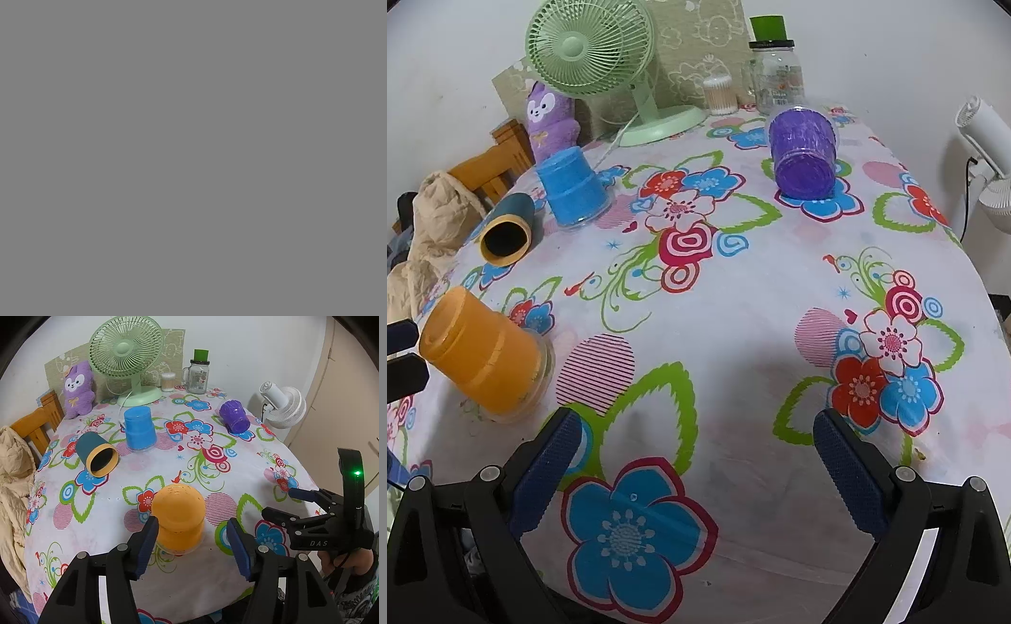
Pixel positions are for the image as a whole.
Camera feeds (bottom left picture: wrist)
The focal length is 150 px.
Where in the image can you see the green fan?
(127, 356)

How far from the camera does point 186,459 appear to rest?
28.3cm

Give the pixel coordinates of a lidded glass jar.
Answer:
(198, 375)

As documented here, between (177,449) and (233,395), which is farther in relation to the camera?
(233,395)

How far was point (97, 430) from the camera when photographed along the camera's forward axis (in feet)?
1.10

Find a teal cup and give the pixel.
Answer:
(97, 454)

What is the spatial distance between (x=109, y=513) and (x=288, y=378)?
121.0 cm

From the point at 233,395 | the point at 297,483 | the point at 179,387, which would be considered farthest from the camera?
the point at 233,395

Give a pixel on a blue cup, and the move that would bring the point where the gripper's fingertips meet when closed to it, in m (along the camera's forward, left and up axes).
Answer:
(140, 430), offset (0.121, 0.096, 0.132)

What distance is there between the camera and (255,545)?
0.08 meters

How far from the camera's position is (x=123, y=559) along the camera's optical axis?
64 mm

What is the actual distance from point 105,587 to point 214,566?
159 mm

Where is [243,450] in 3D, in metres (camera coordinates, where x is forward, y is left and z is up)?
(0.313, -0.120, 0.070)

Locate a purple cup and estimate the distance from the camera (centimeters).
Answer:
(234, 417), 31.9 centimeters

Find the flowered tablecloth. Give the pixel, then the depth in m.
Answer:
(213, 458), 0.289 m

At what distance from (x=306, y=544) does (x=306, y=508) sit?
190mm

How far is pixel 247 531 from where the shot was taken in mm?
206

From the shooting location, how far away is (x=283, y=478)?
276mm

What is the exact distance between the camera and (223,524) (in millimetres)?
212

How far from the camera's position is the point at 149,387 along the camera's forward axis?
18.68 inches

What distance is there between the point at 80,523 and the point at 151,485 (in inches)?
5.82

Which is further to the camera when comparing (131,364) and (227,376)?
(227,376)

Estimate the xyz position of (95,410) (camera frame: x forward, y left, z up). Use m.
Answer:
(0.412, 0.358, 0.268)
